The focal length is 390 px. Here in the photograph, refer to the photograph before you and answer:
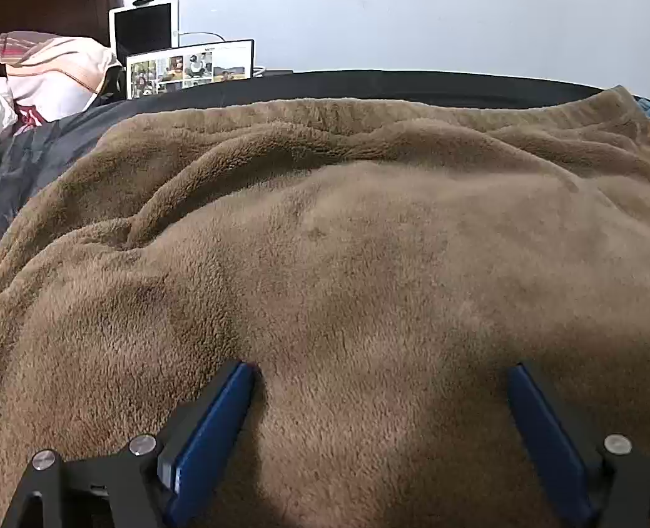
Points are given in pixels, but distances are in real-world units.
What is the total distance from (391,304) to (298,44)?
0.94 meters

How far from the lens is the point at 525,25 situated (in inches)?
27.88

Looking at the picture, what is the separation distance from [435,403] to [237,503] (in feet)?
0.18

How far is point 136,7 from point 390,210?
0.89 m

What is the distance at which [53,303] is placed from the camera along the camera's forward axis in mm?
105

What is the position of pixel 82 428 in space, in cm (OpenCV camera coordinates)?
(-6.9, 4.4, 8.5)

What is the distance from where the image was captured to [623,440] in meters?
0.06

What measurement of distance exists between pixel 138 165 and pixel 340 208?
0.10m

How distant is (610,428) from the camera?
0.08 metres

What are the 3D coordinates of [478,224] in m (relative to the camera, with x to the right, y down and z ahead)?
(0.057, -0.015, 0.136)

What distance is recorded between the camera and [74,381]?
0.09m

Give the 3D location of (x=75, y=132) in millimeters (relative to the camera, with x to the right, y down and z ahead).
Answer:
(-246, -123, 301)

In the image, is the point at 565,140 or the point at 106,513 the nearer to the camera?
the point at 106,513

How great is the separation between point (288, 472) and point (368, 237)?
0.08 m

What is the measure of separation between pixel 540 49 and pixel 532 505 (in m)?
1.01

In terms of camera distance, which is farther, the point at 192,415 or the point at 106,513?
the point at 192,415

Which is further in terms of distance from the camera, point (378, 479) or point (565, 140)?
point (565, 140)

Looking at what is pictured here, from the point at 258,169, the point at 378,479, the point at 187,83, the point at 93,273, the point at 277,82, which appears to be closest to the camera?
the point at 378,479

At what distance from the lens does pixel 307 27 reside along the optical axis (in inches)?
32.34

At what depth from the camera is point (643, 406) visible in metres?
0.08

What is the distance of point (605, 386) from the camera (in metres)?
0.09

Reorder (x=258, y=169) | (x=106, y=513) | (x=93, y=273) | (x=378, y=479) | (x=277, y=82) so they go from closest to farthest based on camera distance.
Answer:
(x=106, y=513)
(x=378, y=479)
(x=93, y=273)
(x=258, y=169)
(x=277, y=82)

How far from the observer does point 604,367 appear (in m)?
0.09
